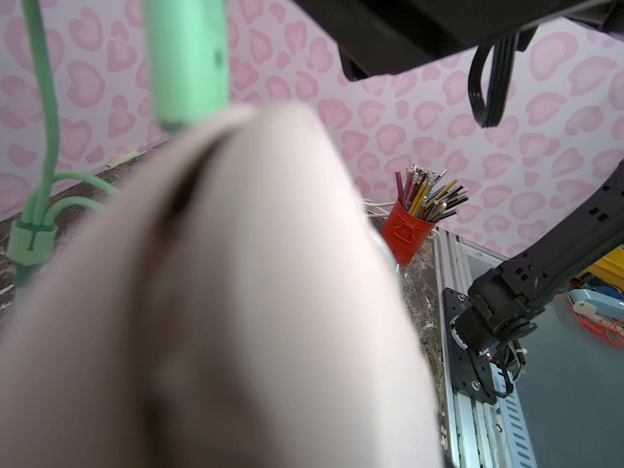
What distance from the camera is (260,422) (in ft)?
0.201

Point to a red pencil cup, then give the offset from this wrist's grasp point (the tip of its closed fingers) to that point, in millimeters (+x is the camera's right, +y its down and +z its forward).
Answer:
[406, 234], offset (188, -48, 426)

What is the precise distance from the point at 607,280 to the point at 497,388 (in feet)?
1.773

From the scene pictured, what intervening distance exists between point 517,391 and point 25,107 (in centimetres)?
88.9

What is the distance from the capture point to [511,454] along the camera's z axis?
35.2 centimetres

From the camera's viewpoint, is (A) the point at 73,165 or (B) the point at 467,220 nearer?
(A) the point at 73,165

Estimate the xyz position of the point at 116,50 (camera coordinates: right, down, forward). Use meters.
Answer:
(-0.363, -0.322, 0.510)

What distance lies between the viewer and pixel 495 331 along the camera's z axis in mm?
385

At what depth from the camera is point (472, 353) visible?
438 millimetres

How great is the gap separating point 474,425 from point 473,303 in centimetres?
16.3

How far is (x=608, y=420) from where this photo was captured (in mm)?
425

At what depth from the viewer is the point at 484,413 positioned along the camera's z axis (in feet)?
1.255

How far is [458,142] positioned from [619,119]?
0.280 meters

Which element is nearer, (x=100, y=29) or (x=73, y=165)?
(x=100, y=29)

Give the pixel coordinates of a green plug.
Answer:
[184, 61]

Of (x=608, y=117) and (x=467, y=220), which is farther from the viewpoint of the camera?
(x=467, y=220)

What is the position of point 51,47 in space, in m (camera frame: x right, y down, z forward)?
(-0.394, -0.266, 0.421)

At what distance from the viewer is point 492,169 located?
23.47 inches

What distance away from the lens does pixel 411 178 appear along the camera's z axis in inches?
18.59
